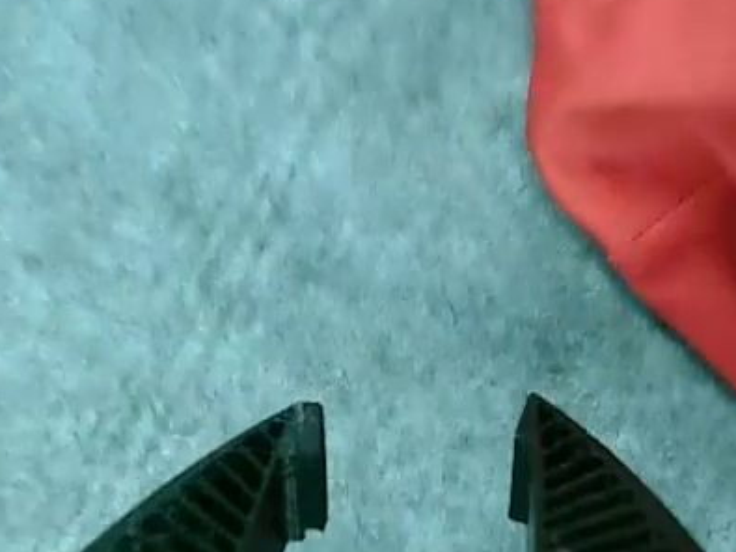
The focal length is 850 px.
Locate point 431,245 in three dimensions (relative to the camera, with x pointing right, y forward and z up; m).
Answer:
(0.013, 0.180, 0.007)

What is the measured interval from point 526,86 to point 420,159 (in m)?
0.026

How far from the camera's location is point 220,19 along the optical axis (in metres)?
0.170

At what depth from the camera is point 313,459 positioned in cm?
12.2

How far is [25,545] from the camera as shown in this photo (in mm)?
196

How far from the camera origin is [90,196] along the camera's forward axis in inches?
7.01

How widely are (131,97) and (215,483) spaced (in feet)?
0.307

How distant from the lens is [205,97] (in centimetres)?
17.4

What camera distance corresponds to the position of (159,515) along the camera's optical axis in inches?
4.01

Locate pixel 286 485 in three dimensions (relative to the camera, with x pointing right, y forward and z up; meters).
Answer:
(-0.011, 0.117, -0.029)

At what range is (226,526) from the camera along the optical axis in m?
0.104

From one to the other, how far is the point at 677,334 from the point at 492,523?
0.059 metres

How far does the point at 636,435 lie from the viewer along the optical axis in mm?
190

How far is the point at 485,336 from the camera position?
0.185m

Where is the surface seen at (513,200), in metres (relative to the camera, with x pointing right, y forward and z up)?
(0.030, 0.178, 0.016)

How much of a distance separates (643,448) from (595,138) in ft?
0.231

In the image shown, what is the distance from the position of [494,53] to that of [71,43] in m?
0.085

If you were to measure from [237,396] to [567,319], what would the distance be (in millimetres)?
74
